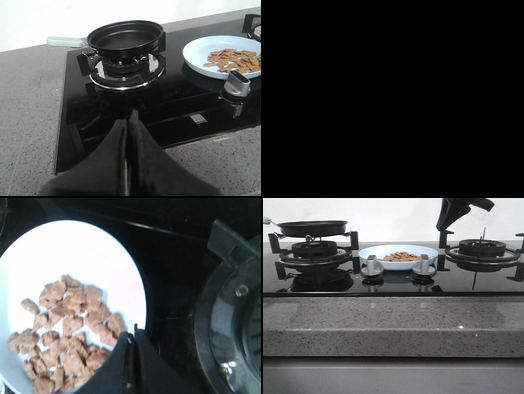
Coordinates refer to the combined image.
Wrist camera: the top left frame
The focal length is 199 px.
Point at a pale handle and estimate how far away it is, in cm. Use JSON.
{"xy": [63, 41], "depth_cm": 36.0}
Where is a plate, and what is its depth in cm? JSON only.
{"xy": [199, 51], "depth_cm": 49.4}
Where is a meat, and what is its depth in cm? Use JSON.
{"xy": [233, 59], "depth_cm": 44.1}
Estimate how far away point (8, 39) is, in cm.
64.4
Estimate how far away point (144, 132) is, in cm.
10.1
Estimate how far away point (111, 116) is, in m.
0.353
